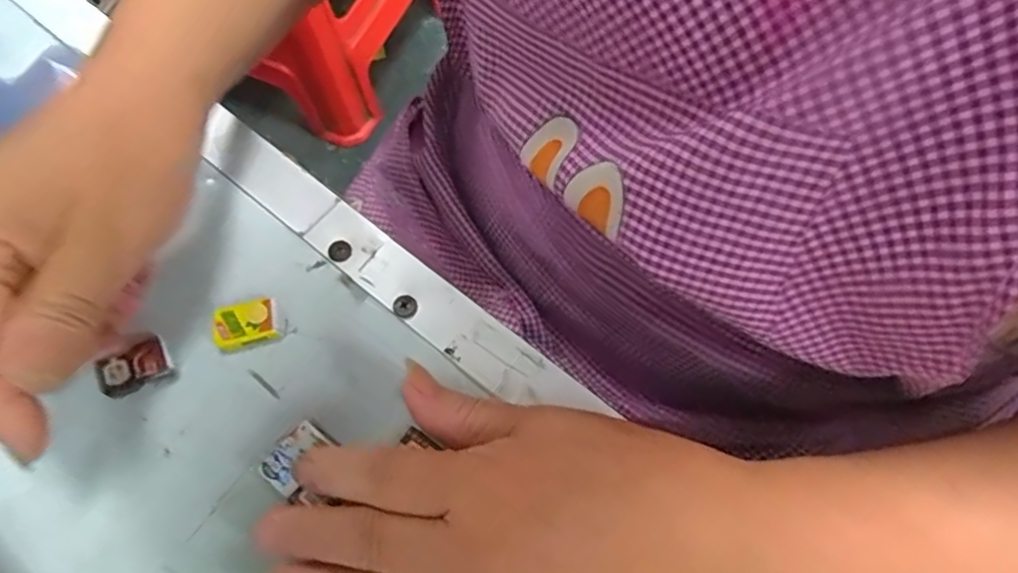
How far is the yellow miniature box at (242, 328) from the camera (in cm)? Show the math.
Edges: (211, 334), (278, 314)
True size ≈ 2.8 cm
Apparent size = √((278 − 211)² + (334 − 314)²) = 70 px
Focal length ≈ 610 px
Depth = focal length × true size ÷ apparent size = 610 × 2.8 ÷ 70 = 24.4 cm
